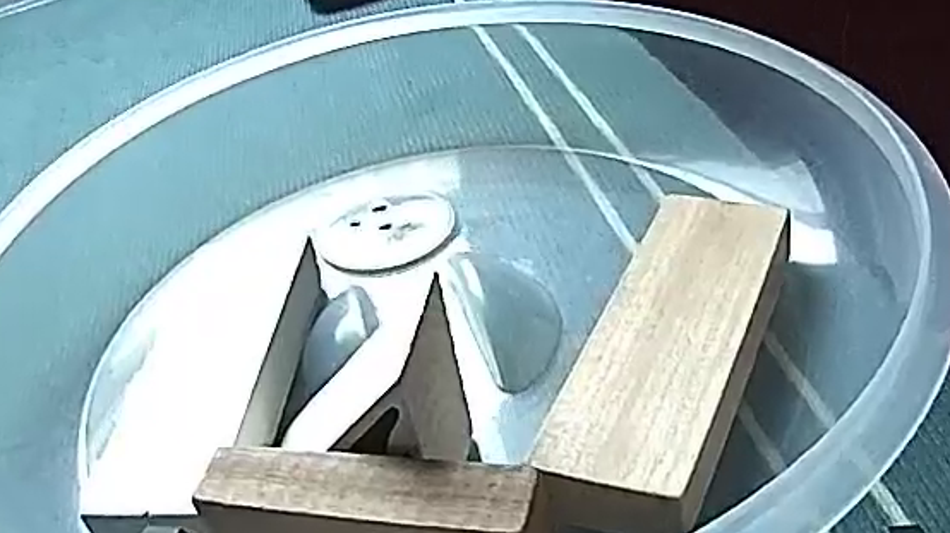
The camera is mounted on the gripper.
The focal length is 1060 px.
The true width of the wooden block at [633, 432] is 32 mm.
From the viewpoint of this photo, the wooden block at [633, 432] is 189 mm away.
